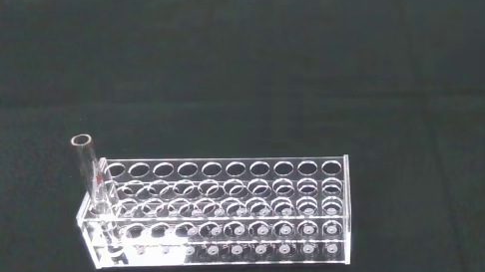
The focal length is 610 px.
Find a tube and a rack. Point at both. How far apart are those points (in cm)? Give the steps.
Tube: pixel (86, 168), depth ≈ 54.0 cm
Rack: pixel (230, 252), depth ≈ 61.0 cm
Difference across the image ≈ 14.6 cm
Depth difference = 61.0 - 54.0 = 7.0 cm
Total distance = √(difference across the image² + depth difference²) = √(14.6² + 7.0²) = 16.2 cm
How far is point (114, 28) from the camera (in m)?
0.942
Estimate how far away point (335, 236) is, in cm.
59.0
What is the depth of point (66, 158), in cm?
72.1
